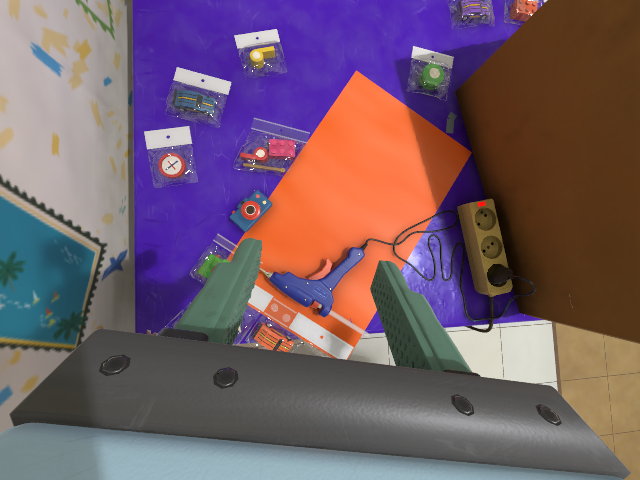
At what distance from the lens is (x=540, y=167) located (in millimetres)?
364

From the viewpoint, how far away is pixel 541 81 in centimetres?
33.4

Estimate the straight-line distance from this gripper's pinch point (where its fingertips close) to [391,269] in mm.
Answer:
39

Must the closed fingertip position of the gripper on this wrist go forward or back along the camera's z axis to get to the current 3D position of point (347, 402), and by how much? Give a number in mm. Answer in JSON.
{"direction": "back", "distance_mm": 98}

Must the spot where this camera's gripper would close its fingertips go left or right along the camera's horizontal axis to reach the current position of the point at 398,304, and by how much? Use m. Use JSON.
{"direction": "right", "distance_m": 0.034}

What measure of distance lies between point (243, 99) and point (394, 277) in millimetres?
419

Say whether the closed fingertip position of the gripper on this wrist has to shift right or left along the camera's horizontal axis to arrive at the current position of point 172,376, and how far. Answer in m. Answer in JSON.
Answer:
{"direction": "left", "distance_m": 0.027}

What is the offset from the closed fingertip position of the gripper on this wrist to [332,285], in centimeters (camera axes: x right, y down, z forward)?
(2.0, 5.4, 26.0)

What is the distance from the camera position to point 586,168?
31.2 centimetres

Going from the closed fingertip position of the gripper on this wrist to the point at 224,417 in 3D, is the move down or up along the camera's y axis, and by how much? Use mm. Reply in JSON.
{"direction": "down", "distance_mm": 16}

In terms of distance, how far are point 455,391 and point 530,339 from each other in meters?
1.416

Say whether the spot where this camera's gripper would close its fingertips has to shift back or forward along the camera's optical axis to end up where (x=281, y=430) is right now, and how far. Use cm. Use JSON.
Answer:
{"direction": "back", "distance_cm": 10.5}

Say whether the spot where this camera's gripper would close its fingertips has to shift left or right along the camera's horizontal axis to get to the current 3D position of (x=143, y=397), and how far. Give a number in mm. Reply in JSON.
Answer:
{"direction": "left", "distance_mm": 30}

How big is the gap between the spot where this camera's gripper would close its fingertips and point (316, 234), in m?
0.285

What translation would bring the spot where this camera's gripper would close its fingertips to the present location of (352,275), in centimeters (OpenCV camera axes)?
(5.3, 4.3, 28.7)

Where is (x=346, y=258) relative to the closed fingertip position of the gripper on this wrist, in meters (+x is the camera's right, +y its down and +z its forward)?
(0.041, 0.014, 0.267)

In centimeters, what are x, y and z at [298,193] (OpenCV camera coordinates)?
(-3.4, -7.4, 43.7)

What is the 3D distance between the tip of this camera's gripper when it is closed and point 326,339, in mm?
309

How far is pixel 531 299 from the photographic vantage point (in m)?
0.435

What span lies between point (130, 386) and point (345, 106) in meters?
0.481
